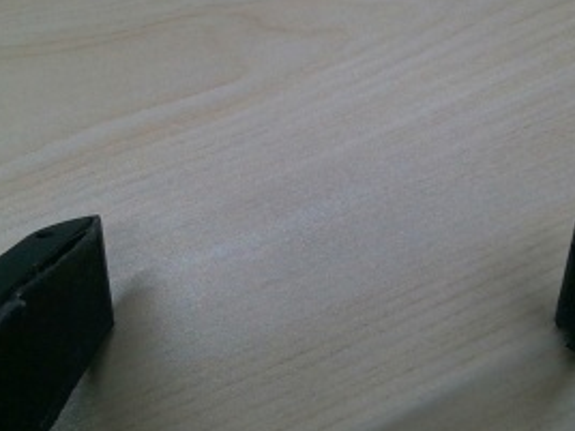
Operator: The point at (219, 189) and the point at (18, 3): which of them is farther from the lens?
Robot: The point at (18, 3) is farther.
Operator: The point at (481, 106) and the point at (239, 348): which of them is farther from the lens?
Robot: The point at (481, 106) is farther.
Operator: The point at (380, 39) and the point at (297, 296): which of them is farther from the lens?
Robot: The point at (380, 39) is farther.
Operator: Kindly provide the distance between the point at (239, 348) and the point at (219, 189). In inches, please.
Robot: Close to 1.5 inches.
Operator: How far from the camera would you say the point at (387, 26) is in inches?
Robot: About 5.3 inches from the camera.
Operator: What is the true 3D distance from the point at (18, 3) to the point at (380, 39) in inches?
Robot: roughly 4.3 inches
